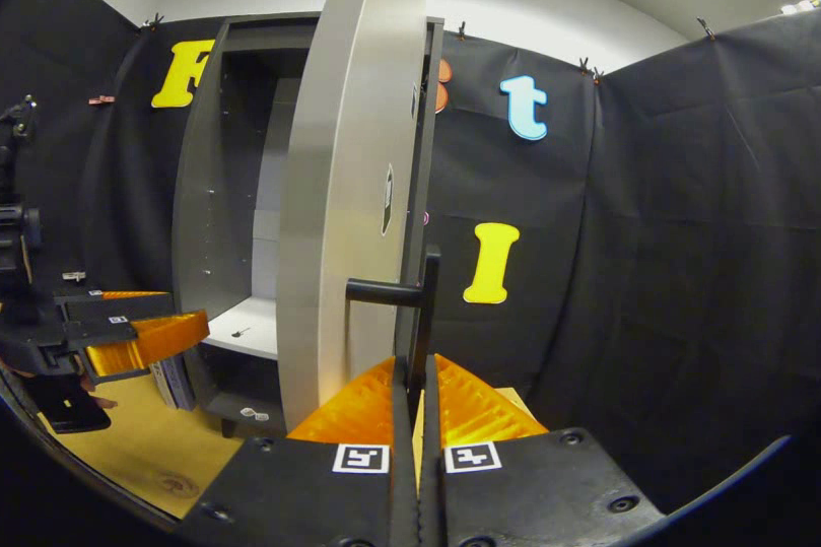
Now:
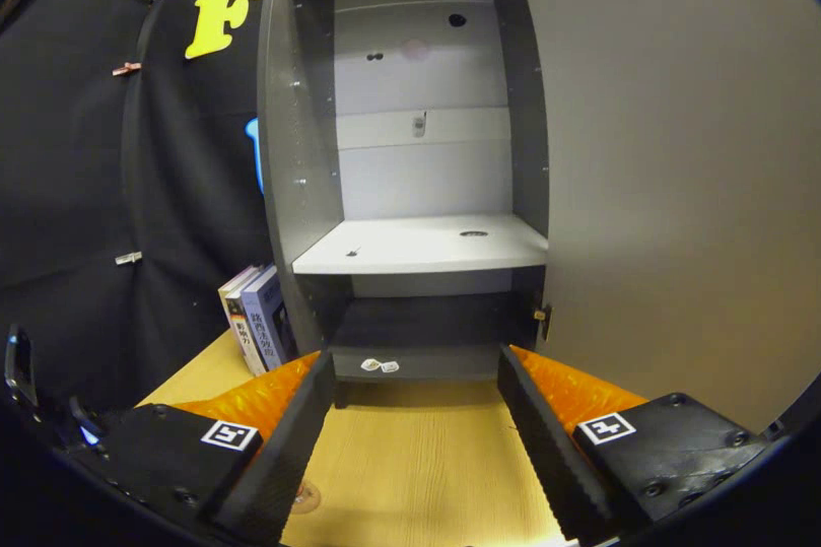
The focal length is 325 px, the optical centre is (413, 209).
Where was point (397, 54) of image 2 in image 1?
hidden
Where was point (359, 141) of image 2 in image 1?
[266, 234]
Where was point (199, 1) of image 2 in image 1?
[176, 47]
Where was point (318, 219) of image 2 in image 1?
[220, 297]
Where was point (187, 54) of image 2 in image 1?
[153, 102]
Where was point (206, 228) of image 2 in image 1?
[143, 269]
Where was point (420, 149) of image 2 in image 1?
hidden
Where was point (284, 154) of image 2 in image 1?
[192, 250]
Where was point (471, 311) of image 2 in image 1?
hidden
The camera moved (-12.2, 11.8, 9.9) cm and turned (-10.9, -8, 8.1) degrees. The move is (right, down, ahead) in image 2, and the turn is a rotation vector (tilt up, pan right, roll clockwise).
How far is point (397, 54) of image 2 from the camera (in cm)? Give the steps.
Same point in image 1: hidden, so can't triangulate
Depth ≈ 59.4 cm
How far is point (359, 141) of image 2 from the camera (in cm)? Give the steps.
Same point in image 1: (266, 234)
Lens distortion: too large to triangulate
Depth ≈ 63.3 cm
